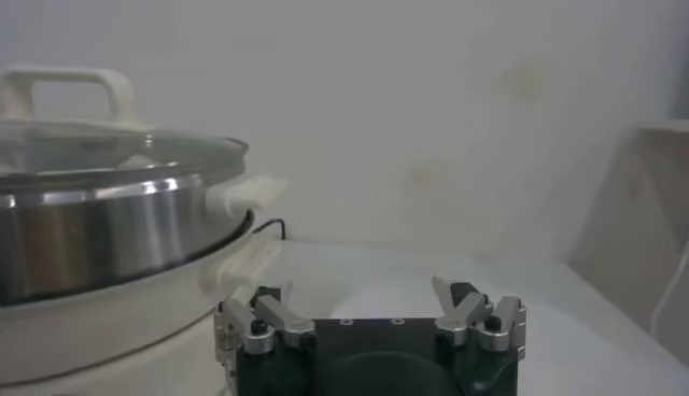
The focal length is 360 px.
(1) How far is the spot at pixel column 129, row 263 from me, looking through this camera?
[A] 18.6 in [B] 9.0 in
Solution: [B]
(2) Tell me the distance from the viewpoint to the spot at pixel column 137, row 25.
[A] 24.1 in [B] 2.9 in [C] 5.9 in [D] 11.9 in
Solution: [A]
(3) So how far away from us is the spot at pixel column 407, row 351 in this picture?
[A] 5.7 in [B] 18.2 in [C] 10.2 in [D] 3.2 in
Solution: [A]
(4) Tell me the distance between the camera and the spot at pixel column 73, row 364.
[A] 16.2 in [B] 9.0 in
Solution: [B]
